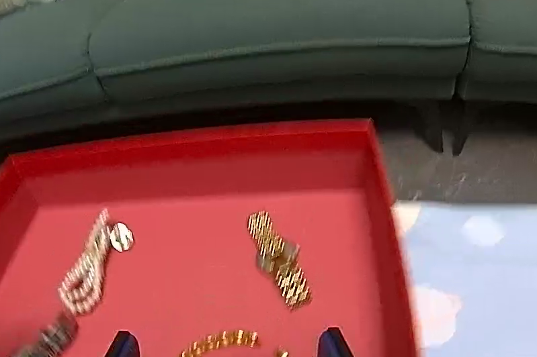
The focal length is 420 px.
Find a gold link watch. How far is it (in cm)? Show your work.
Position in the image: (280, 260)
Endpoints: (257, 265), (299, 254)
Size in pixels = √((299 − 257)² + (265 − 254)²) = 43 px
True size ≈ 2.3 cm
Depth = focal length × true size ÷ size in pixels = 420 × 2.3 ÷ 43 = 22.5 cm
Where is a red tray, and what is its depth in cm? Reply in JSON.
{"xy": [186, 143], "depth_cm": 23.7}
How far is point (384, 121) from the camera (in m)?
0.930
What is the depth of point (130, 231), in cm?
25.1
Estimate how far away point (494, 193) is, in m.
0.711
